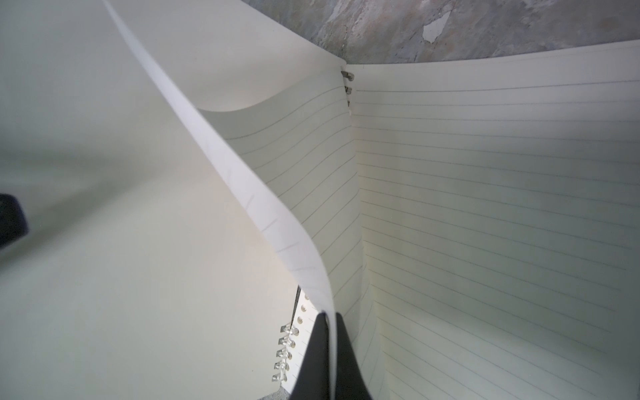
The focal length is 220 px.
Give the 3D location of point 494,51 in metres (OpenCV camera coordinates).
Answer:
(0.109, -0.088, 0.144)

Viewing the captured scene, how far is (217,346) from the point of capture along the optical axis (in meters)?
0.130

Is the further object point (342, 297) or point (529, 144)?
point (529, 144)

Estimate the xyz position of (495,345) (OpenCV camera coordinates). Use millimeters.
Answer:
(96, 77, 125)

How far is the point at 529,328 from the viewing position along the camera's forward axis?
0.119 meters

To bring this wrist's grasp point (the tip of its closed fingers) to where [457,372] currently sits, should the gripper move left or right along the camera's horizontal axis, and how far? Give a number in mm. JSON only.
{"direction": "right", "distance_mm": 78}

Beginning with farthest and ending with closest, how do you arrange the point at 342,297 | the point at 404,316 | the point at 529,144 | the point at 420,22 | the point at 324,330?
the point at 420,22
the point at 404,316
the point at 529,144
the point at 342,297
the point at 324,330

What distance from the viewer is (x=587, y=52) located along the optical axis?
4.71 inches

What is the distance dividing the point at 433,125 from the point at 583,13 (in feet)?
0.289

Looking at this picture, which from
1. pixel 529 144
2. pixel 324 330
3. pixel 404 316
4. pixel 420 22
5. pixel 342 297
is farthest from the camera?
pixel 420 22

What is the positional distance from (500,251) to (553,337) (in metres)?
0.043

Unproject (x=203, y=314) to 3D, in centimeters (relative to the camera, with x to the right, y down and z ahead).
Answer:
(-6.9, 6.2, 12.8)

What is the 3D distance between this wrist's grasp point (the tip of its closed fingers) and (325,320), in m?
0.010

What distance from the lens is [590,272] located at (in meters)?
0.110

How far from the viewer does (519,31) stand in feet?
0.453

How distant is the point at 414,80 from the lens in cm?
17.0

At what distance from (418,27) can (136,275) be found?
23.7cm

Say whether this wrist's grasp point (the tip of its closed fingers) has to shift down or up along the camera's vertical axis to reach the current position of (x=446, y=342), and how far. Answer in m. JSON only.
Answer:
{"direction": "down", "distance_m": 0.032}

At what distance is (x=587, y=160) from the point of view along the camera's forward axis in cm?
11.4

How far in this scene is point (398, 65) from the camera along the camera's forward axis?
0.178 metres

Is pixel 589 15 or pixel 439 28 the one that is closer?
pixel 589 15

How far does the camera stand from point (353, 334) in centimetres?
11.1

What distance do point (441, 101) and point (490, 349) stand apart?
146 millimetres

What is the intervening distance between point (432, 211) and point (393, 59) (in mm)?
118

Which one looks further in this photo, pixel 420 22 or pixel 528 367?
pixel 420 22

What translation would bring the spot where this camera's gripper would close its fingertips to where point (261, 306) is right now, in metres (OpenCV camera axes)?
(-0.040, 0.012, 0.044)
